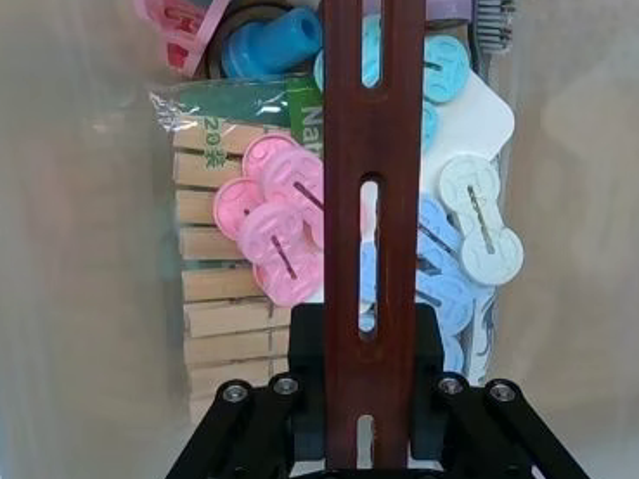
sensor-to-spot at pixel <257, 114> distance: 27.2 cm
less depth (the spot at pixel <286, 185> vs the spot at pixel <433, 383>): the spot at pixel <433, 383>
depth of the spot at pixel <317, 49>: 27.3 cm
